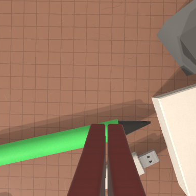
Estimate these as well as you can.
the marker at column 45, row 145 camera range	0.16 metres
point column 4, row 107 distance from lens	0.17 metres
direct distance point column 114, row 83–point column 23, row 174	0.09 metres
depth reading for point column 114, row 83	0.17 metres
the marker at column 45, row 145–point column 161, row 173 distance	0.08 metres
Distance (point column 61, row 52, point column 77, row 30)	0.02 metres
